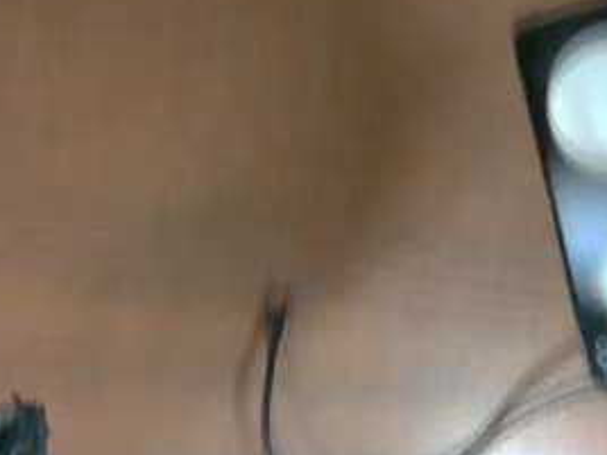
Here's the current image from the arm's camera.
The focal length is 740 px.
Now determine: the spot at (x=476, y=236) or the spot at (x=21, y=277), which is farther from the camera? Answer: the spot at (x=476, y=236)
Now determine: the spot at (x=458, y=12) or the spot at (x=12, y=449), which is farther from the camera? Answer: the spot at (x=458, y=12)
Now determine: the spot at (x=469, y=263) or the spot at (x=139, y=195), which is farther from the camera? Answer: the spot at (x=469, y=263)
The spot at (x=53, y=379) from the spot at (x=21, y=277), distance? No need to be exact. Answer: 53 millimetres
